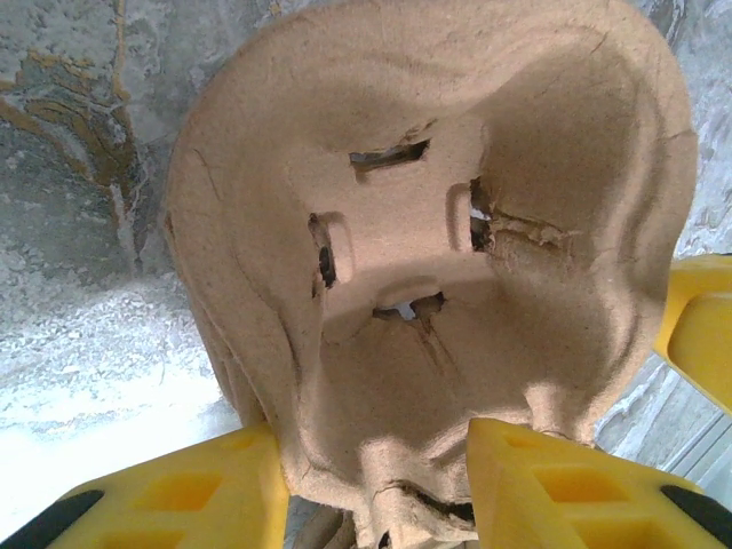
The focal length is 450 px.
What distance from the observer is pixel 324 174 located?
115 mm

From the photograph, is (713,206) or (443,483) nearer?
(443,483)

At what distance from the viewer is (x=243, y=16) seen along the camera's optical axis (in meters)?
0.11

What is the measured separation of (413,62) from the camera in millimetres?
81

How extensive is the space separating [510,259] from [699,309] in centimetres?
5.1

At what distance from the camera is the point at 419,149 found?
127mm

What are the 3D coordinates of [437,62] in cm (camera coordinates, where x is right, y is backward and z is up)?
(1.2, -8.2, 3.9)

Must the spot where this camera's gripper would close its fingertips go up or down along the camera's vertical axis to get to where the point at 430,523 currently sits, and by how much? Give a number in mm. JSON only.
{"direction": "down", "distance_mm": 25}

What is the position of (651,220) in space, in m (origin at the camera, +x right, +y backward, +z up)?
(0.063, -0.101, 0.012)

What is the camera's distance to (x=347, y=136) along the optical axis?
100 millimetres

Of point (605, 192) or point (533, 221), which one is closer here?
point (605, 192)

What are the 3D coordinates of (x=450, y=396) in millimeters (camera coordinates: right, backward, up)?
(21, -120, -32)

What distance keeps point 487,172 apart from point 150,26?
0.311 ft

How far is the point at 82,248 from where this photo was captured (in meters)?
0.11

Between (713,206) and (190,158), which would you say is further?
(713,206)

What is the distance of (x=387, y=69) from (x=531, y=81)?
0.123ft

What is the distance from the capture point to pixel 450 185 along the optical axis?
0.445ft

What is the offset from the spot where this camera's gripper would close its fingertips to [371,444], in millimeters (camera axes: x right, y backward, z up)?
(-1, -12, -4)

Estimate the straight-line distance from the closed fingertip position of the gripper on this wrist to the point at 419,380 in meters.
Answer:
0.04

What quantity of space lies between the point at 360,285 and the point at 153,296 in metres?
0.06

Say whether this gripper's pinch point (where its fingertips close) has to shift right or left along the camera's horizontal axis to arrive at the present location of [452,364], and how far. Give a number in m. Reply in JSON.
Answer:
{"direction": "right", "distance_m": 0.022}

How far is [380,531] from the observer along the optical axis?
4.09 inches

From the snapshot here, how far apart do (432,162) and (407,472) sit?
3.25 inches

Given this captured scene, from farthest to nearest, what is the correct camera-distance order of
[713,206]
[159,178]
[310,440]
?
[713,206]
[159,178]
[310,440]

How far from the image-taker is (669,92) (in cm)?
9.0

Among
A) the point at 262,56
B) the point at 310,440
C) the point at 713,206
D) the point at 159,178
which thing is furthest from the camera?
the point at 713,206

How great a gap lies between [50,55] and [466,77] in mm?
88
